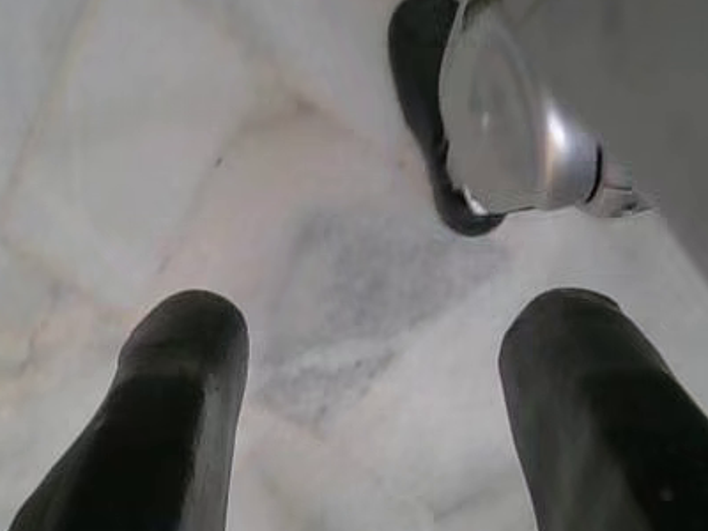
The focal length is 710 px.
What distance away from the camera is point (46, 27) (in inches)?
21.29

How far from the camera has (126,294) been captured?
0.614 metres

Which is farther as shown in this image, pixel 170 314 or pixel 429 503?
pixel 429 503

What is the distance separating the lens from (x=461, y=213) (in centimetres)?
59.2

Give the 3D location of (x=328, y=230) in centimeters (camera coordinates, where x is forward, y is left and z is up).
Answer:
(60.1, 2.1, 2.8)

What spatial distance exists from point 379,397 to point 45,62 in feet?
1.286

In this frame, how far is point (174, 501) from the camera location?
62mm

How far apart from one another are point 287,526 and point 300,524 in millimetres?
12

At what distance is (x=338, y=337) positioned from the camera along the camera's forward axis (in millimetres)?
626

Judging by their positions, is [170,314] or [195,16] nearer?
[170,314]

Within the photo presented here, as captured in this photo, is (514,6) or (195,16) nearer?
(514,6)

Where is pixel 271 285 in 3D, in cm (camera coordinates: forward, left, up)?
(61.3, 7.0, -1.8)

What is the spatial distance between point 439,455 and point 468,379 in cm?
8.0

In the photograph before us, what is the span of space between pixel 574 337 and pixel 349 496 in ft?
2.025

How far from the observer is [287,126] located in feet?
1.890

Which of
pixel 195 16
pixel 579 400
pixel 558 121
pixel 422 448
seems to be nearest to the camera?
pixel 579 400

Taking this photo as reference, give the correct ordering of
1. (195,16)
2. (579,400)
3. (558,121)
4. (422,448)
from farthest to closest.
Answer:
(422,448)
(195,16)
(558,121)
(579,400)

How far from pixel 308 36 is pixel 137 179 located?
0.181m

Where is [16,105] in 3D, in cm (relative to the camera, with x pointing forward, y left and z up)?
(55.8, 26.6, 12.6)

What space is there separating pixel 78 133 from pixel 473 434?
430 mm

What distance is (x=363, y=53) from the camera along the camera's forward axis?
0.550m

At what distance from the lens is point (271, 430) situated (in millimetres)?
648

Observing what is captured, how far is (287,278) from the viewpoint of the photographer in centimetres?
61.1
